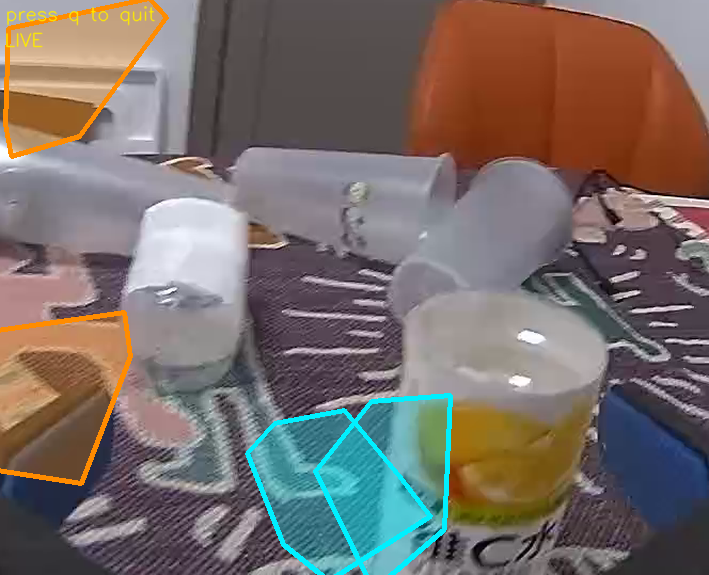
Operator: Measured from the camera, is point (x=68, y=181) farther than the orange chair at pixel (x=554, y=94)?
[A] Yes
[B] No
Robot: [B] No
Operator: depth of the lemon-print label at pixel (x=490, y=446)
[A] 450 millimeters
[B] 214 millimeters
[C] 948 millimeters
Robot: [B] 214 millimeters
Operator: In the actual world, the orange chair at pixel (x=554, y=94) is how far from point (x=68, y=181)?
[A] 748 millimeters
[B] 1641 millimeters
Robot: [A] 748 millimeters
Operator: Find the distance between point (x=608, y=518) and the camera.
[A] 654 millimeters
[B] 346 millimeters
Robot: [B] 346 millimeters
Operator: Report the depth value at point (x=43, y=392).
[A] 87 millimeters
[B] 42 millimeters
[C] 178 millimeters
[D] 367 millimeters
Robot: [D] 367 millimeters
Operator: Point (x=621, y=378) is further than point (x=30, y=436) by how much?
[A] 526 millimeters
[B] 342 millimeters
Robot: [B] 342 millimeters
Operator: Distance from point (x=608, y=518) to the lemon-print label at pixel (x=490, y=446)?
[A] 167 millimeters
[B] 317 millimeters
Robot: [A] 167 millimeters
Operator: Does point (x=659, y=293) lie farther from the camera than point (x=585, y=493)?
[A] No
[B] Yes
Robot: [B] Yes
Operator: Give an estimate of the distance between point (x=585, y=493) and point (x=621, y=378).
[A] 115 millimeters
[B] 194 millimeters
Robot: [A] 115 millimeters
